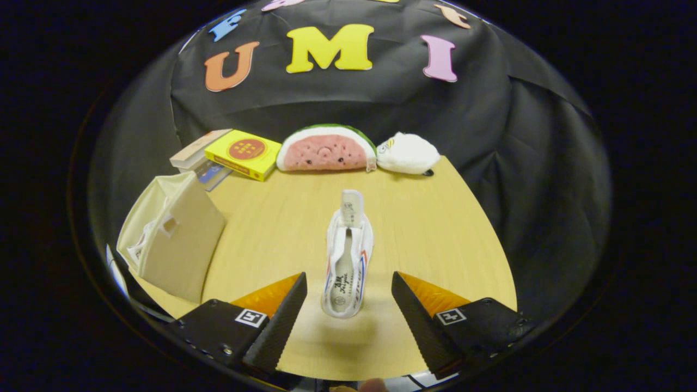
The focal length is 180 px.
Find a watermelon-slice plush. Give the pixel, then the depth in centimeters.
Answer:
(326, 149), 45.7 centimeters

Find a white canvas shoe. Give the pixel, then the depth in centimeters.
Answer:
[347,260], 25.8 centimeters

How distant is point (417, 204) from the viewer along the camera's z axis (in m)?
0.420

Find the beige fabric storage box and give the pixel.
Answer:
[177, 239]

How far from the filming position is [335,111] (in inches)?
25.15

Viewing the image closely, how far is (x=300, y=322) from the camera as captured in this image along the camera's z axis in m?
0.188

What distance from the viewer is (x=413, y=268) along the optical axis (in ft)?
0.917

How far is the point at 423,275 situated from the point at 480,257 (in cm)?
15.2

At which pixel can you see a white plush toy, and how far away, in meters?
[407, 153], 0.458 meters

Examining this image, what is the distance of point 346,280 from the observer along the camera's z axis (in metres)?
0.238

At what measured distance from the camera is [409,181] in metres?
0.493

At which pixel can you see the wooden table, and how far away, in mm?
(435, 228), 358 mm

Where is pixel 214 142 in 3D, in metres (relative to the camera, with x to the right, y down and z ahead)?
(-0.509, -0.235, 0.450)

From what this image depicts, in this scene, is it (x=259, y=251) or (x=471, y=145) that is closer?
(x=259, y=251)

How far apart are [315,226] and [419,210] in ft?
0.806

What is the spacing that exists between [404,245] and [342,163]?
0.306 meters

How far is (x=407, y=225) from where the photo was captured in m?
0.368

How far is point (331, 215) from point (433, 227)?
231 millimetres

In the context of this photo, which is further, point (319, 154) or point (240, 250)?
point (319, 154)

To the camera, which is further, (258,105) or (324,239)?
(258,105)

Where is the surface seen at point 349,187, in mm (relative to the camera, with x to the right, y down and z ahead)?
(-11, -35, 470)

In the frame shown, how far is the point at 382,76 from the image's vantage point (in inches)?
20.55
